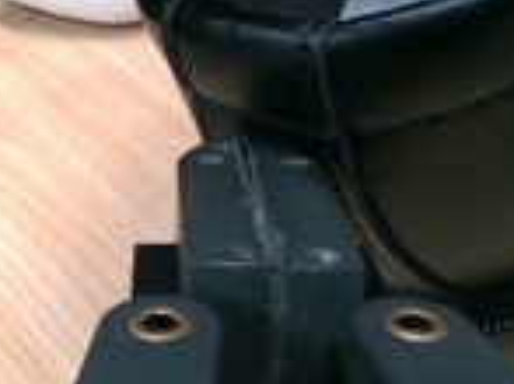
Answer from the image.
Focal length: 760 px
What's nearer the camera in this picture, the spot at pixel (145, 215) or the spot at pixel (110, 365)?
the spot at pixel (110, 365)
The spot at pixel (106, 134) is further than the spot at pixel (179, 319) by how much?
11.0 in
At what distance from the camera does the spot at pixel (190, 127) appear?
13.5 in
Tell me how far into the scene the spot at pixel (120, 60) sits, measured from the camera.
15.2 in
How far is the spot at pixel (106, 134) from the spot at pixel (120, 60)?
2.1 in
What depth would a depth sensor at the camera report for the spot at pixel (64, 102)?
14.8 in
How much distance lies between the spot at pixel (179, 319) and the spot at pixel (190, 127), point to point?
10.7 in
